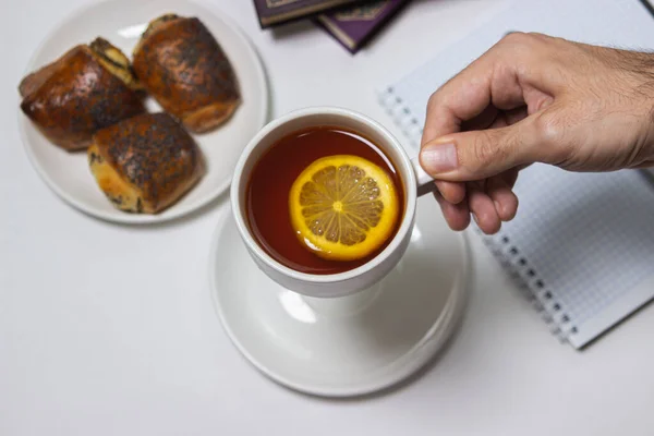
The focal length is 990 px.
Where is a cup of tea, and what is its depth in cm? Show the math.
Pixel: (279, 177)
Edges: (288, 288), (347, 109)
Size in the image = sqrt((347 - 288)^2 + (288 - 109)^2) = 188 px
Real size: about 9.3 cm
Distance from the camera = focal length * real size / size in the image = 990 * 9.3 / 188 = 49.0 cm
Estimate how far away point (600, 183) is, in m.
0.607
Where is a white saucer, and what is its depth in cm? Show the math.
Pixel: (344, 324)
Edges: (222, 324), (464, 302)
Size in the image = sqrt((464 - 222)^2 + (324 - 302)^2) = 243 px
Real size: about 14.2 cm
Distance from the camera = focal length * real size / size in the image = 990 * 14.2 / 243 = 57.9 cm
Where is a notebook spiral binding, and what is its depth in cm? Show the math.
Pixel: (494, 241)
Edges: (383, 91), (570, 335)
Size in the image = sqrt((570 - 383)^2 + (335 - 91)^2) = 307 px
Real size: about 18.6 cm
Distance from the camera = focal length * real size / size in the image = 990 * 18.6 / 307 = 60.0 cm
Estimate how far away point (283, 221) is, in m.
0.504
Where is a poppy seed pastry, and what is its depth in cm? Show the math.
Pixel: (81, 94)
Edges: (28, 117), (131, 72)
Size in the image = sqrt((131 - 28)^2 + (117 - 72)^2) = 112 px
Real size: about 7.0 cm
Distance from the camera = focal length * real size / size in the image = 990 * 7.0 / 112 = 61.9 cm
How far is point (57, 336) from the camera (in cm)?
61.7
